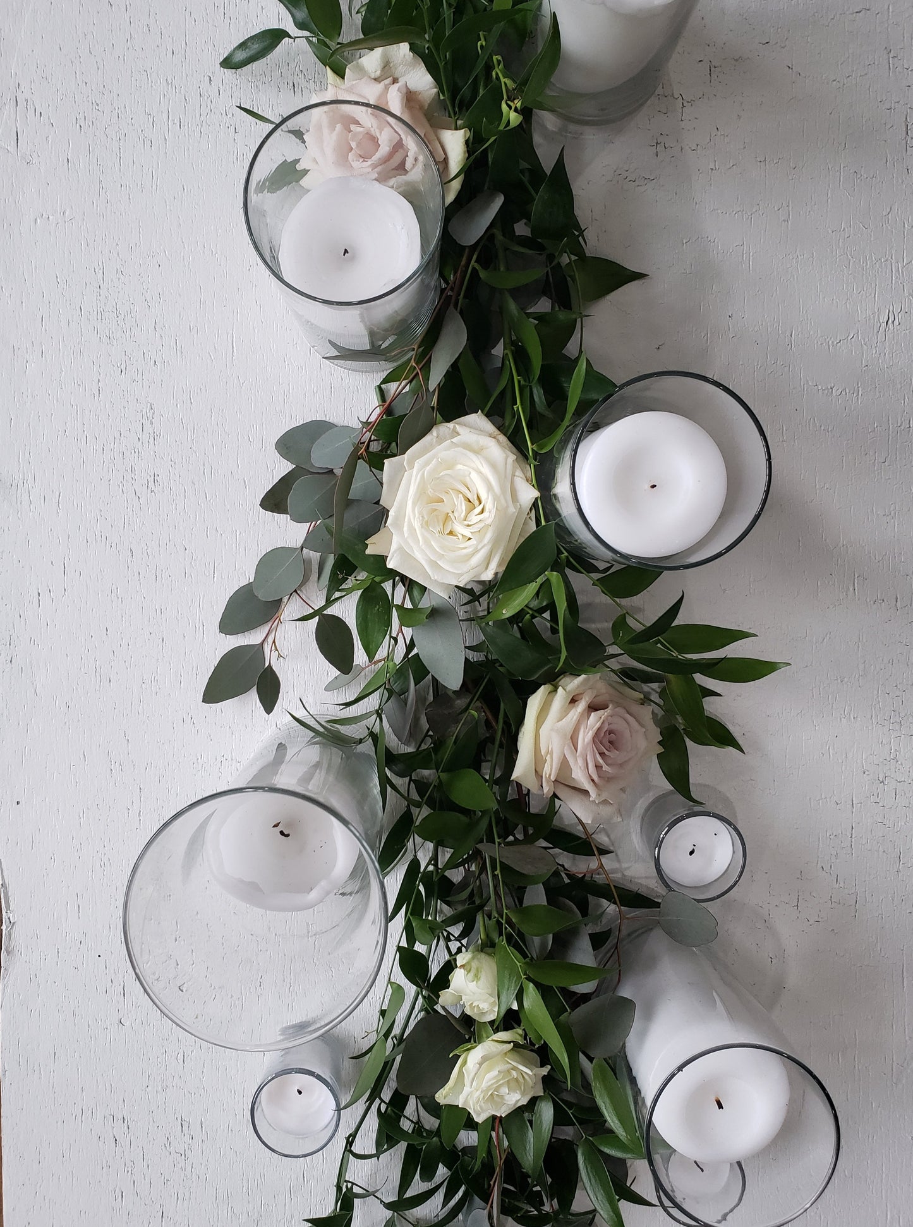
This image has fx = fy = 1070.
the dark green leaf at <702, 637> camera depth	57.5 cm
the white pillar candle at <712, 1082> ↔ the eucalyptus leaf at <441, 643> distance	28.2 cm
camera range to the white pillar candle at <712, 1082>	58.3 cm
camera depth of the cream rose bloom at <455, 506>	55.2 cm
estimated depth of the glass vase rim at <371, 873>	55.4 cm
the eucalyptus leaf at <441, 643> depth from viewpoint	62.0 cm
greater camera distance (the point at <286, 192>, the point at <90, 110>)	the point at <90, 110>
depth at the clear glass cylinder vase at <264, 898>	60.6 cm
